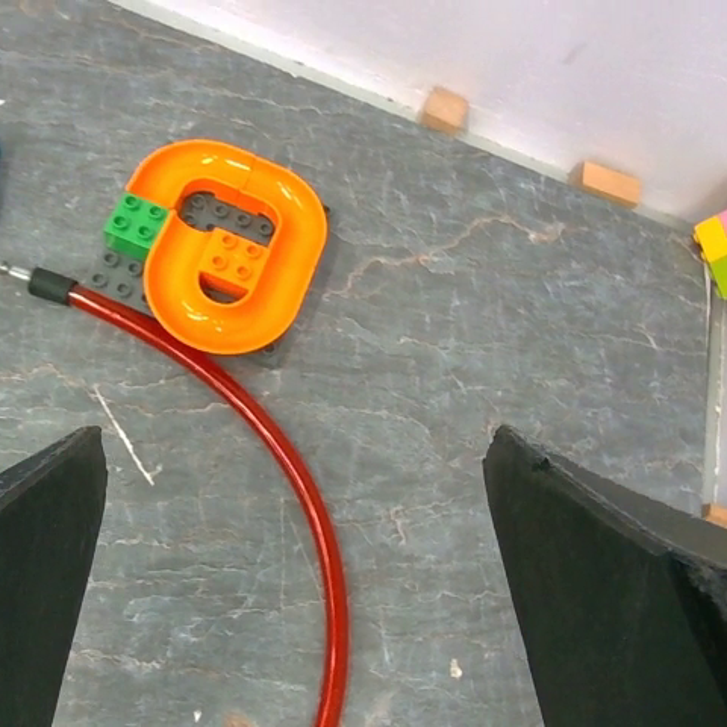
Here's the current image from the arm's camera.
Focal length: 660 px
left or right to line up w/ the green brick near <138, 218>? Format: JSON
Answer:
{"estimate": "left"}
How far ahead, along the approach direction, is the green brick near <138, 218> from the gripper fingers in m? No need to be exact. Format: JSON
Answer:
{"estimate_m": 0.24}
